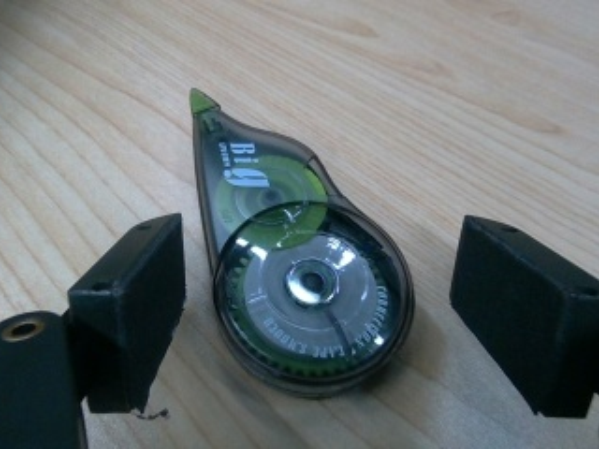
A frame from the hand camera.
Give the range difference of the spot at pixel [390, 64] relative to the tape roller located at [300, 272].
7.0cm, approximately.

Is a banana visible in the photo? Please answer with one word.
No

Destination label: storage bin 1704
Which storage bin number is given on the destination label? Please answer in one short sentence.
The destination label gives storage bin 1704.

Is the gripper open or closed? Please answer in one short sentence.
The gripper is open.

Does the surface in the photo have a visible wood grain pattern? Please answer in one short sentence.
Yes, the surface has a visible wood grain pattern.

